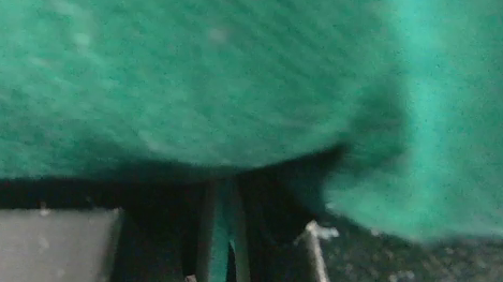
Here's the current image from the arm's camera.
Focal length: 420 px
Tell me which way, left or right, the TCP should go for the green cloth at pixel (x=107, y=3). left
